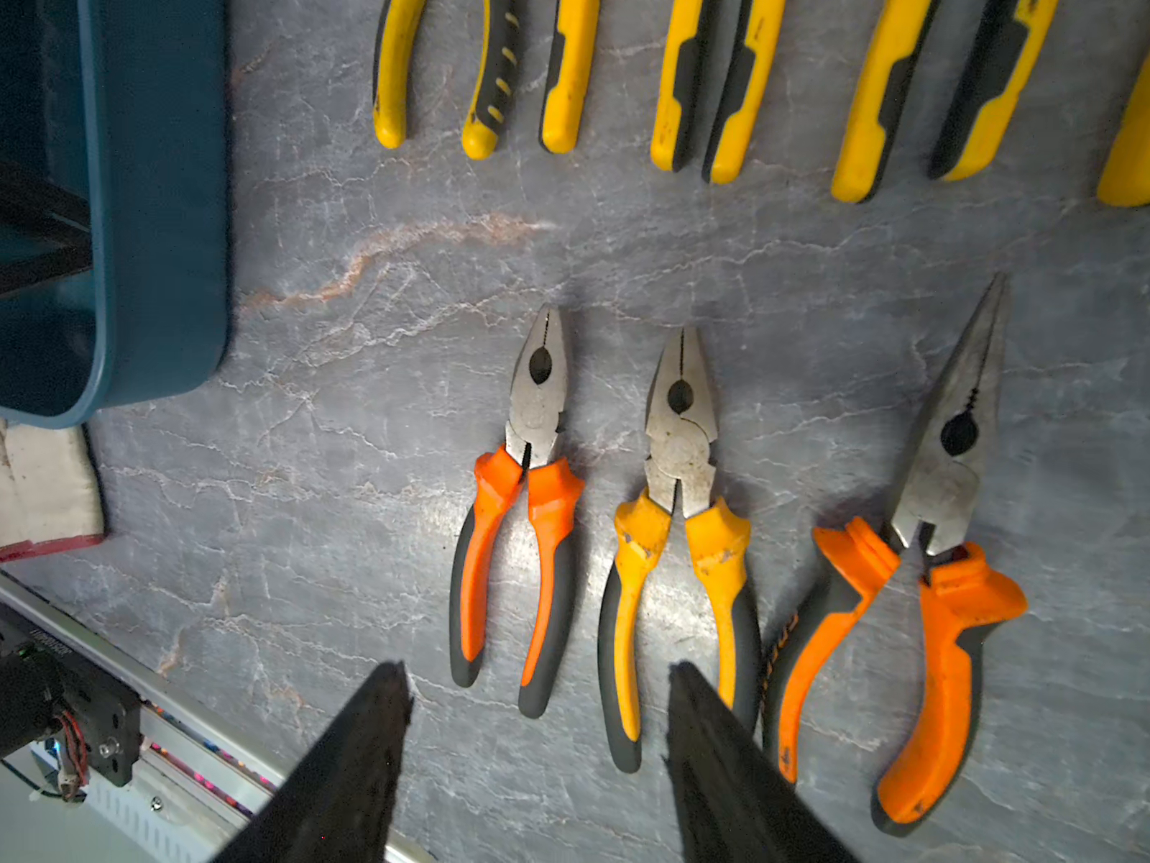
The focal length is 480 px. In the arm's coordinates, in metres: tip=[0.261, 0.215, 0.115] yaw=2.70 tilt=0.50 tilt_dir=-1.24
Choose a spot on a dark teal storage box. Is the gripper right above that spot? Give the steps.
Dark teal storage box: pixel (88, 85)
Going straight down, the gripper lands at: (616, 542)
Error right in the image ~ -0.188 m
Error up in the image ~ 0.154 m
Image right, in the arm's axes = (cos(yaw), sin(yaw)) = (cos(2.70), sin(2.70)) = (-0.904, 0.427)
Image up, in the arm's axes = (-sin(yaw), cos(yaw)) = (-0.427, -0.904)
Move = error right * image right + error up * image up = -0.188 * (-0.904, 0.427) + 0.154 * (-0.427, -0.904) = (0.104, -0.219) m
Goal = tip + move = (0.261, 0.215) + (0.104, -0.219) = (0.365, -0.004) m
Length of the move = sqrt(0.104**2 + (-0.219)**2) = 0.242 m
Lined up (within 0.02 m)? 0.242 >= 0.02, so no
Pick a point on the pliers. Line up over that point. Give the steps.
Pliers: pixel (969, 597)
Going straight down, the gripper lands at: (616, 542)
Error right in the image ~ 0.102 m
Error up in the image ~ -0.002 m
Image right, in the arm's axes = (cos(yaw), sin(yaw)) = (cos(2.70), sin(2.70)) = (-0.904, 0.427)
Image up, in the arm's axes = (-sin(yaw), cos(yaw)) = (-0.427, -0.904)
Move = error right * image right + error up * image up = 0.102 * (-0.904, 0.427) + (-0.002) * (-0.427, -0.904) = (-0.091, 0.045) m
Goal = tip + move = (0.261, 0.215) + (-0.091, 0.045) = (0.170, 0.260) m
Length of the move = sqrt((-0.091)**2 + 0.045**2) = 0.102 m
Lined up already (within 0.02 m)? 0.102 >= 0.02, so no
